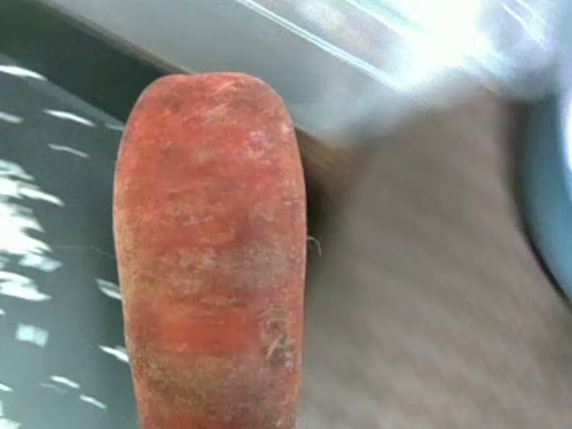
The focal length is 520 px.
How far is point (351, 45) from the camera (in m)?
0.232
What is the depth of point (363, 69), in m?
0.233
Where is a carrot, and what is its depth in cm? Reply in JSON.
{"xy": [211, 188], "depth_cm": 6.9}
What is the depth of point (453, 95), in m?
0.244
